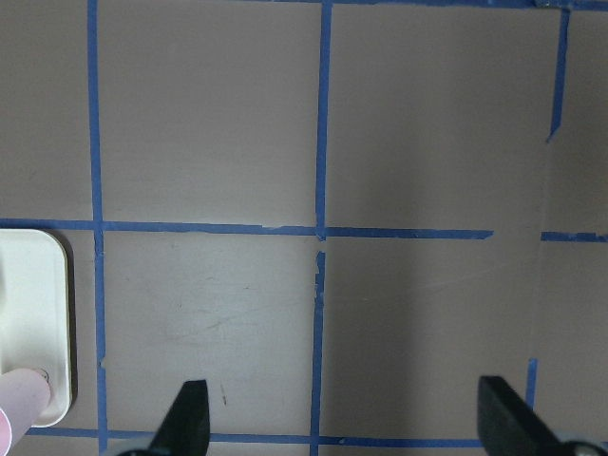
distance from camera to point 216,27? (in cm) Leave out the unit.
=> 45.1
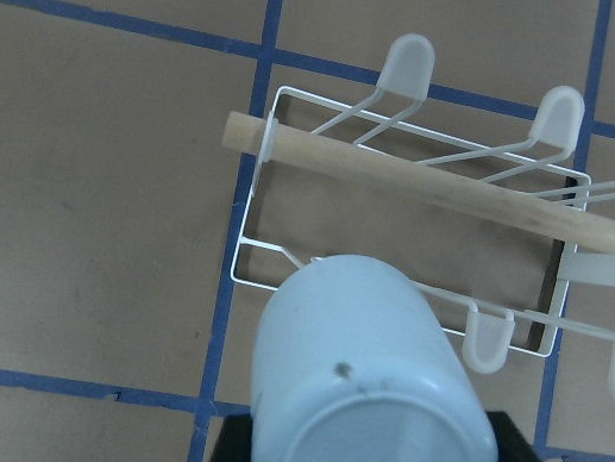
distance from camera to point 419,76? (in cm) Leave out the unit.
=> 22.0
